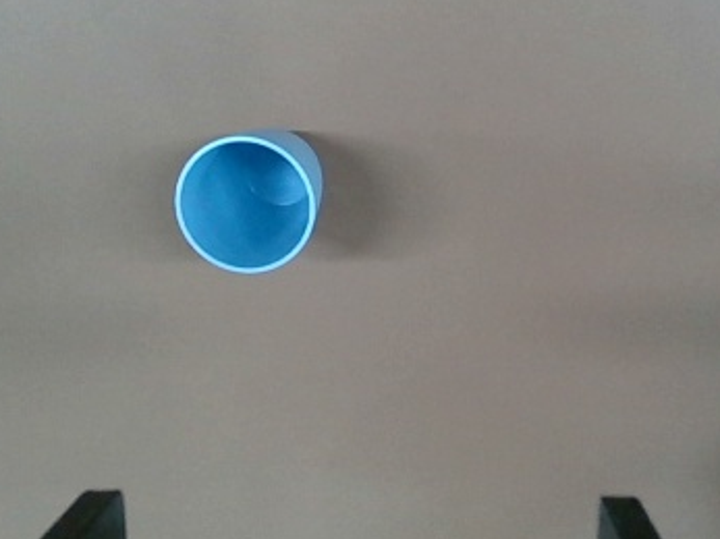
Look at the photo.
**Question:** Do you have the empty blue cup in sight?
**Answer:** yes

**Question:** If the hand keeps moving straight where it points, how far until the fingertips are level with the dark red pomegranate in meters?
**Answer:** This photo doesn't show any dark red pomegranate.

